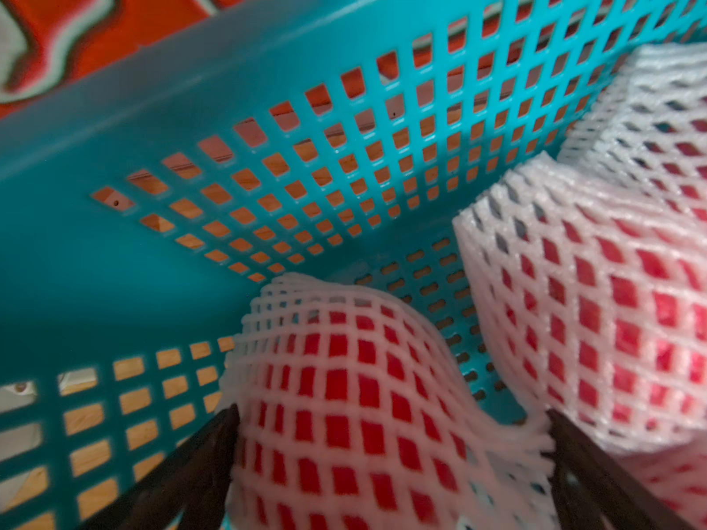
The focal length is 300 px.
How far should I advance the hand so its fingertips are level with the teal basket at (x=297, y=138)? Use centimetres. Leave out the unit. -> 3.5
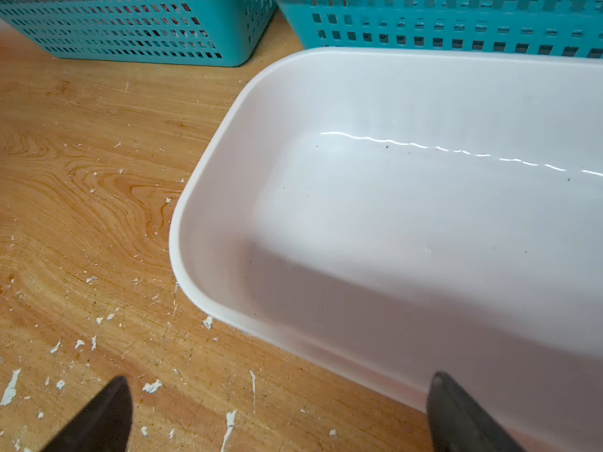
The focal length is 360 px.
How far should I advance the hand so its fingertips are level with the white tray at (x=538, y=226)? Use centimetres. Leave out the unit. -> 10.8
